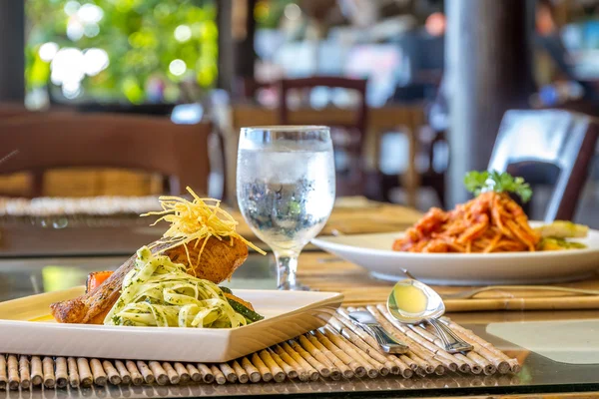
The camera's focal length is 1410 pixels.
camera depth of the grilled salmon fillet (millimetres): 1089
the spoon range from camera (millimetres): 1166
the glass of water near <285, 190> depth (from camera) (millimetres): 1320
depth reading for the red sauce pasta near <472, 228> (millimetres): 1507
